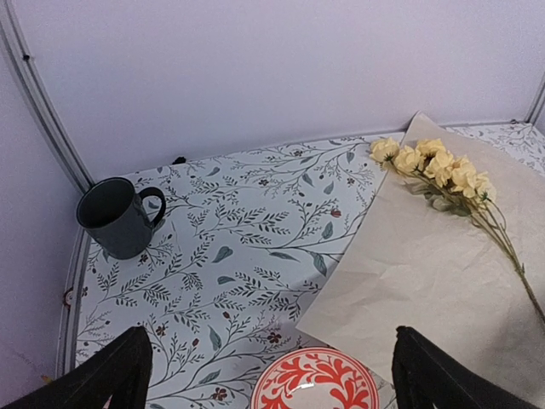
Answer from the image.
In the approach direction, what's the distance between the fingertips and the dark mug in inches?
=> 8.4
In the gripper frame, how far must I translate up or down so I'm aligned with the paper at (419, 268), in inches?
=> down 5.7
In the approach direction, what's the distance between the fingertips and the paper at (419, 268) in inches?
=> 8.3
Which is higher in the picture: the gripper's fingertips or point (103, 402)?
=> The gripper's fingertips
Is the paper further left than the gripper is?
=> No
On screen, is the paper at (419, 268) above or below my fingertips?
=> Above
